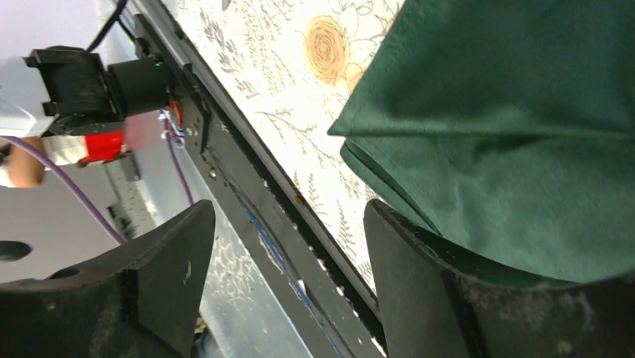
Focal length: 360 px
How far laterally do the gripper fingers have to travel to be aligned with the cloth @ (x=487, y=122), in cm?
Probably 7.5 cm to the right.
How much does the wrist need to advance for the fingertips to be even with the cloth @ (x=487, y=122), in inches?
0.7 in.
